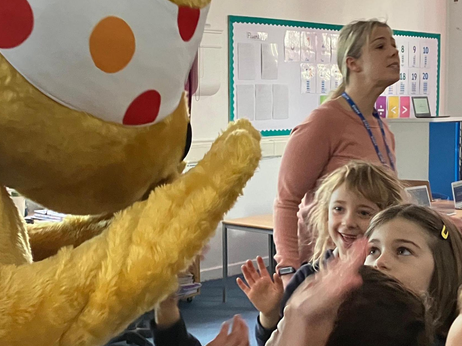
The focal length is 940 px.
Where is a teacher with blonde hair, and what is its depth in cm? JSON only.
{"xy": [338, 136], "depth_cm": 266.7}
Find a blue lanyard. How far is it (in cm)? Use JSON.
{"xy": [372, 132], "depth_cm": 272.7}
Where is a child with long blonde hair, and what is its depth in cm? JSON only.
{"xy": [331, 235], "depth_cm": 253.8}
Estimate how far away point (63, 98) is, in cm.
142.8
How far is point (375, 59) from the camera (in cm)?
270.9
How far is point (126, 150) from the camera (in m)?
1.479
